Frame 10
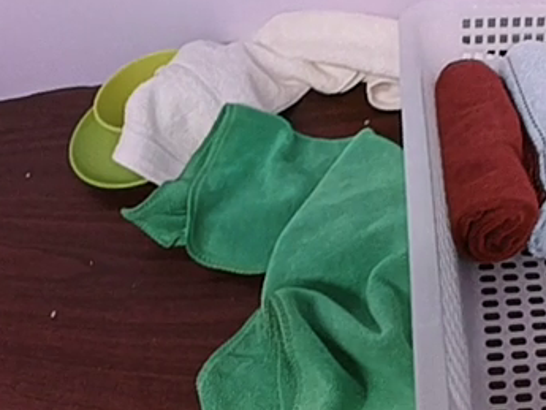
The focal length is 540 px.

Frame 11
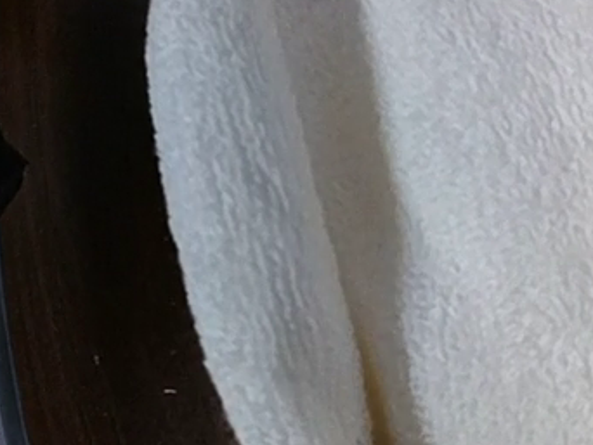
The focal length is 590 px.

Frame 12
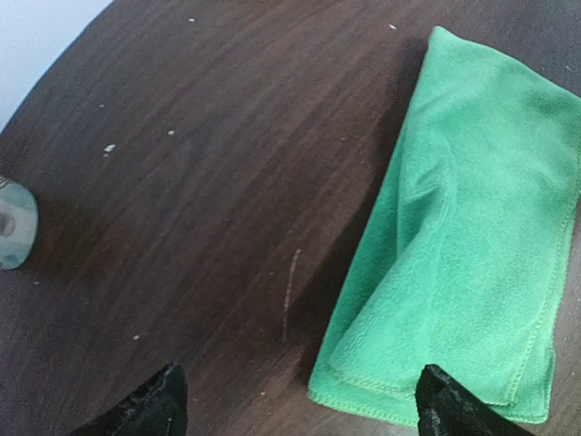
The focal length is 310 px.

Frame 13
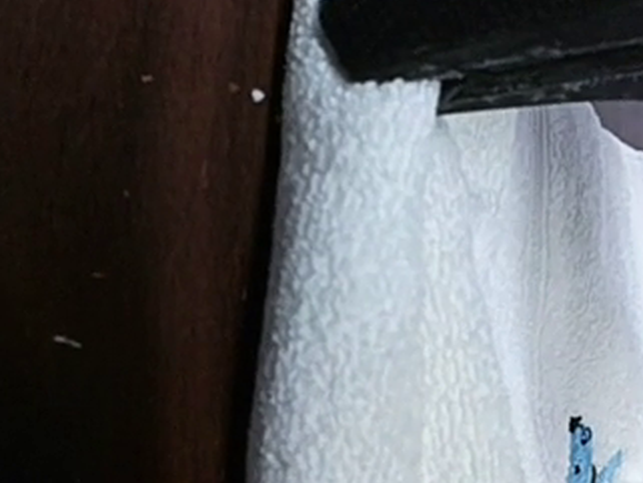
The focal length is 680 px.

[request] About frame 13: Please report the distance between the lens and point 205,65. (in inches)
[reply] about 4.0 inches
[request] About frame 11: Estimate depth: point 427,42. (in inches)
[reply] about 3.8 inches
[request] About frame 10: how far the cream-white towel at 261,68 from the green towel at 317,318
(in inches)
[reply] about 10.0 inches
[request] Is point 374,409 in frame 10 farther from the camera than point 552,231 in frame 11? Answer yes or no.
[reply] yes
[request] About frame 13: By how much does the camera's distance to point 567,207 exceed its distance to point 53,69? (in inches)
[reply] about 3.3 inches
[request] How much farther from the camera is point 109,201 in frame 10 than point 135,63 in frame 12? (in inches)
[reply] 9.8 inches
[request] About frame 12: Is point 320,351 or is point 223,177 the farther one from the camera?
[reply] point 223,177
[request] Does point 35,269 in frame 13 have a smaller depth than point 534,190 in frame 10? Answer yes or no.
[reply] yes
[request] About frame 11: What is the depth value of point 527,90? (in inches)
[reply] about 3.4 inches
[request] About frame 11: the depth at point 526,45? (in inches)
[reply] about 3.4 inches
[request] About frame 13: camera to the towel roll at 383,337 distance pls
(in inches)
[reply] about 3.5 inches
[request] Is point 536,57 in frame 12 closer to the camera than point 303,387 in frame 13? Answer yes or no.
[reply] no
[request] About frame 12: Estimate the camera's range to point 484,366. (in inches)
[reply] about 5.8 inches
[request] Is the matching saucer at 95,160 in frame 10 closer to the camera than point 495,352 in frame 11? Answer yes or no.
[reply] no
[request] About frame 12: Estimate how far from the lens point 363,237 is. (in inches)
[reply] about 6.8 inches
